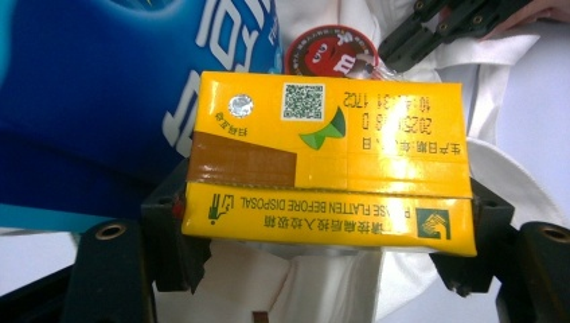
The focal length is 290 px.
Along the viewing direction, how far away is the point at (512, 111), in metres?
0.251 metres
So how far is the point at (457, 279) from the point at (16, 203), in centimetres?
11.0 centimetres
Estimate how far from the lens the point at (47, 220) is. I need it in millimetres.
71 millimetres
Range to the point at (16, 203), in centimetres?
6.4 centimetres
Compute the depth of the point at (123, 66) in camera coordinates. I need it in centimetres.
8.2 centimetres
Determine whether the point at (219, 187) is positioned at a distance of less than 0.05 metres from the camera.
nope
